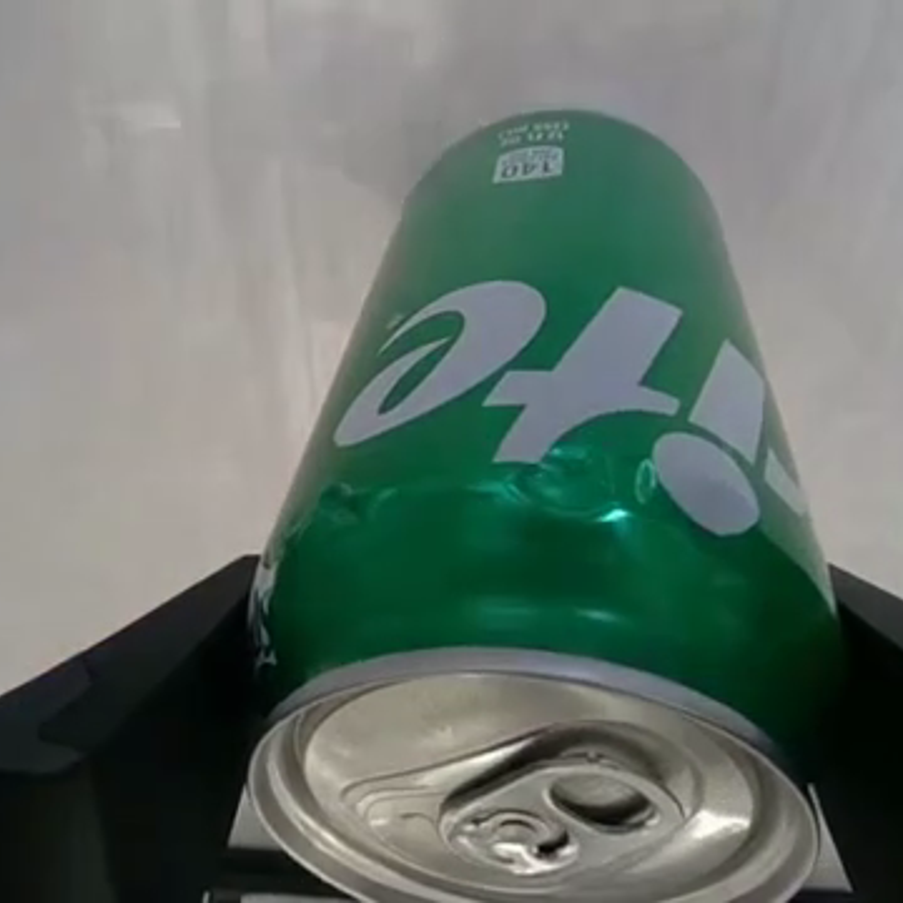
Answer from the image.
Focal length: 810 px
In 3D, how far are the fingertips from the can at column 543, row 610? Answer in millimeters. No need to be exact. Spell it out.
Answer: forty-three millimetres
